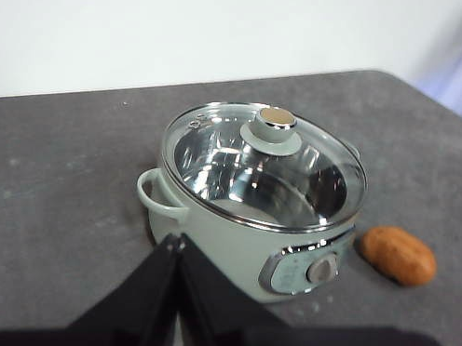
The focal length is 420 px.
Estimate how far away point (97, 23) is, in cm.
75.6
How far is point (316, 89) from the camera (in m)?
0.97
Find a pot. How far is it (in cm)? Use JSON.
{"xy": [244, 236], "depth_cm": 41.0}
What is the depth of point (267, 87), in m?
0.94
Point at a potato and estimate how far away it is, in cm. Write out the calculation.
Pixel: (400, 256)
Edges: (386, 275), (410, 235)
Apparent size = √((410 − 386)² + (275 − 235)²) = 47 px
Actual size ≈ 6.2 cm
Distance = focal length × actual size ÷ apparent size = 420 × 6.2 ÷ 47 = 55.4 cm
